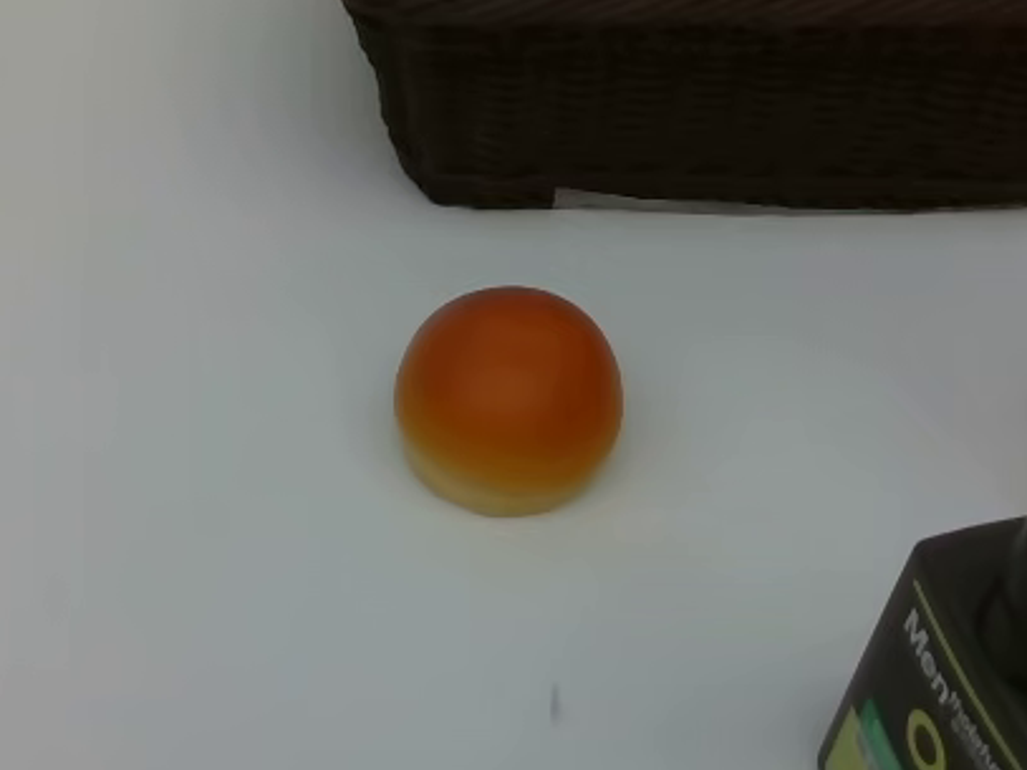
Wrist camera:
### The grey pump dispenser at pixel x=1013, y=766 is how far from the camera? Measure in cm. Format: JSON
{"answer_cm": 30.6}

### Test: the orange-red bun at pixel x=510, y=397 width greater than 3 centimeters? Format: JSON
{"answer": true}

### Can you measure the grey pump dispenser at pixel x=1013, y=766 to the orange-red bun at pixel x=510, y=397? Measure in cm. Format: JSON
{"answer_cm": 17.1}

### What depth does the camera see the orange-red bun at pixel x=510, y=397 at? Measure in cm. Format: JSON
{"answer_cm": 42.1}

